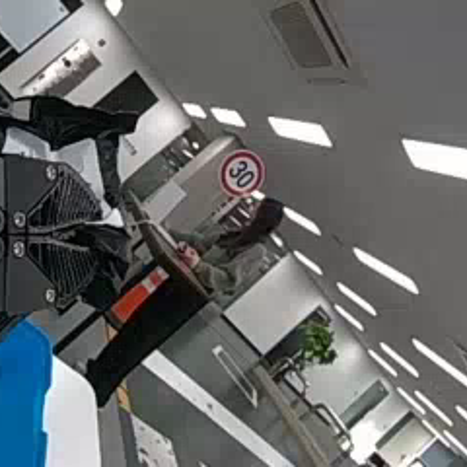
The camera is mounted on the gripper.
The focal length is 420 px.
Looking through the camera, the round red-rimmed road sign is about 414 centimetres away.
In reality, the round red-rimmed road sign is 44 centimetres wide.
